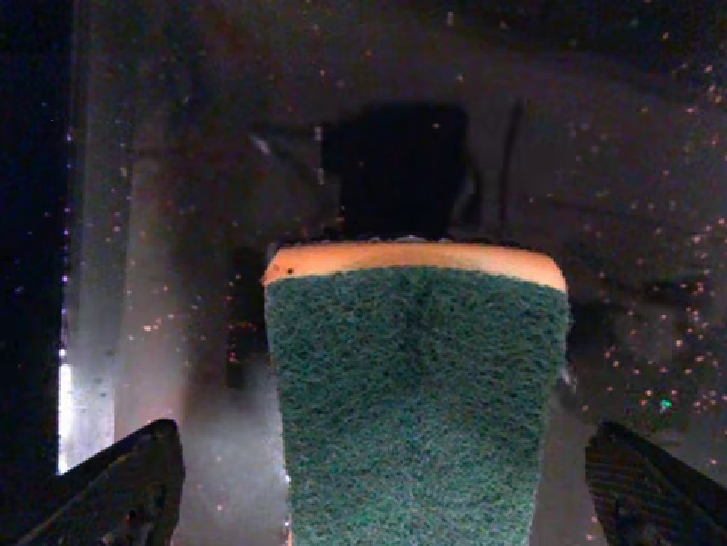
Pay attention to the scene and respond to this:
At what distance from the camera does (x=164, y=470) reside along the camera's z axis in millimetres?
91

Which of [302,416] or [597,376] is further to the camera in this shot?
[597,376]

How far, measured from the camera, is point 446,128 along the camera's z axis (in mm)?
102

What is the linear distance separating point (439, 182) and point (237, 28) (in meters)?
0.051

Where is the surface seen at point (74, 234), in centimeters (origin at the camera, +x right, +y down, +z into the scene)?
(-6.3, -0.8, 10.9)

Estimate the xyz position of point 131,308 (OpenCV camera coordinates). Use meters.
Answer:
(-0.052, 0.008, 0.113)

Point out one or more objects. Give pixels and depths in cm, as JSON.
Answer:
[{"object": "green sponge", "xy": [420, 381], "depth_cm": 8.8}]

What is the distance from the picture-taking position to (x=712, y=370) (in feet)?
0.369

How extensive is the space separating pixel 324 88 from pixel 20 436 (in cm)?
10.1

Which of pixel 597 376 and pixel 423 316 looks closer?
pixel 423 316

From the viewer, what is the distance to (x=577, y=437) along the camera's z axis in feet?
0.384

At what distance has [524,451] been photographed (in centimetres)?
9.1

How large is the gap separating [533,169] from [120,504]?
97mm

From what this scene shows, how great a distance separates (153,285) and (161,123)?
0.115 ft

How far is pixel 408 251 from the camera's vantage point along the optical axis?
8.7cm

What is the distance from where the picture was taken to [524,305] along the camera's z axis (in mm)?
84

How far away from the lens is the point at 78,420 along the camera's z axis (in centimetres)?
11.9
